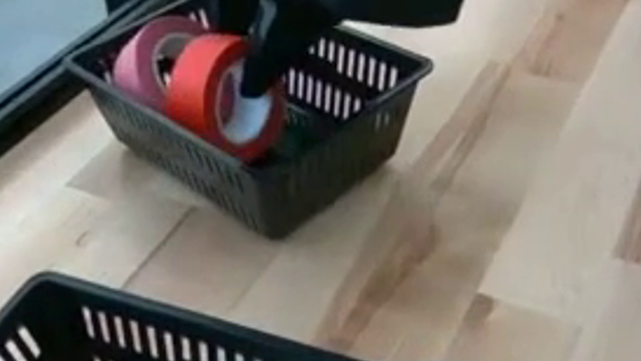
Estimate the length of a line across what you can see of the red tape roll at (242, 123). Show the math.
Physical span ≈ 5.6 cm
Opposite edges: (178, 61), (281, 123)
Span in the image = sqrt((281 - 178)^2 + (123 - 61)^2) = 120 px
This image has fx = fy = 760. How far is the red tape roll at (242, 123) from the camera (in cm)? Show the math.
Distance from the camera = focal length * physical span / span in the image = 760 * 5.6 / 120 = 35.5 cm
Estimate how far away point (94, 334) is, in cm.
27.7
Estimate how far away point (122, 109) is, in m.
0.372
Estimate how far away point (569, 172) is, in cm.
36.5
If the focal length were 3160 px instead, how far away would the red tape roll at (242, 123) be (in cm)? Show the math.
Distance from the camera = focal length * physical span / span in the image = 3160 * 5.6 / 120 = 147.5 cm
